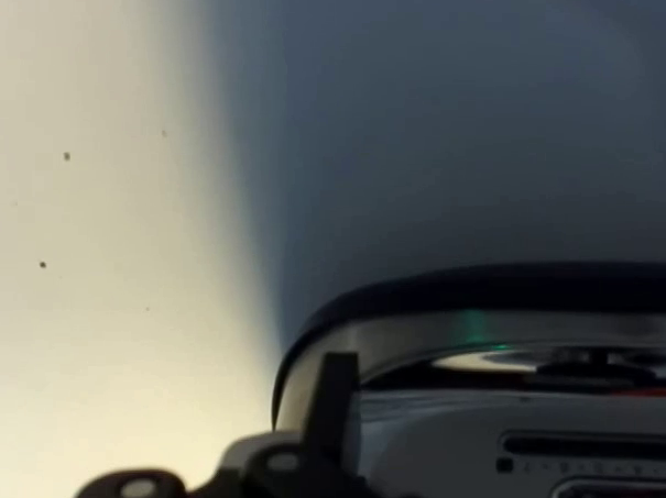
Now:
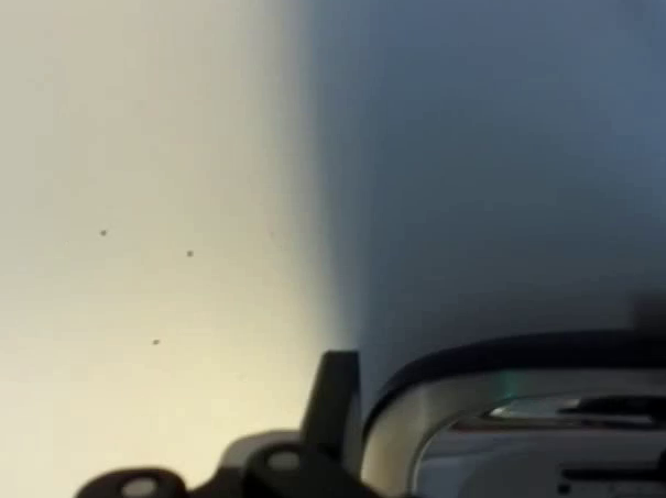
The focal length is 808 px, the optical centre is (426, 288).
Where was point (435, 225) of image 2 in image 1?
[358, 127]
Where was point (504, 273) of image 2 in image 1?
[448, 189]
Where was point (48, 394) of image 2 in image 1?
out of view
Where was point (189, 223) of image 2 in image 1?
[58, 121]
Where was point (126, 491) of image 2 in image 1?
on the gripper
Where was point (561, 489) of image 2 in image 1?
[499, 461]
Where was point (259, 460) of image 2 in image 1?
on the gripper
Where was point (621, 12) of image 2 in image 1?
out of view
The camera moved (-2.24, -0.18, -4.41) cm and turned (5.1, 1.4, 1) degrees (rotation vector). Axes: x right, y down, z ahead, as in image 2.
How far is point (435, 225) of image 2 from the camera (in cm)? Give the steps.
In image 1: (358, 127)
Lens distortion: small
With the camera's turn undone = (358, 127) rotated by (-5.1, -1.4, -1) degrees = (337, 202)
Shift in x = 337 - 435 = -98 px
Pixels from centre = 337 - 426 = -89 px
Depth = (focal length · move right - pixels from centre · move ahead) / shift = (808 · (-2.24) - (-89) · (-4.41)) / (-98) = (-1809.92 - 392.49) / (-98) = -2202.41 / (-98) = 22.5 cm
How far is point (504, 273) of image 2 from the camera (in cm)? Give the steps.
In image 1: (448, 189)
Lens distortion: small
With the camera's turn undone = (448, 189) rotated by (-5.1, -1.4, -1) degrees = (427, 261)
Shift in x = 427 - 504 = -77 px
Pixels from centre = 427 - 426 = 1 px
Depth = (focal length · move right - pixels from centre · move ahead) / shift = (808 · (-2.24) - 1 · (-4.41)) / (-77) = (-1809.92 - (-4.41)) / (-77) = -1805.51 / (-77) = 23.4 cm
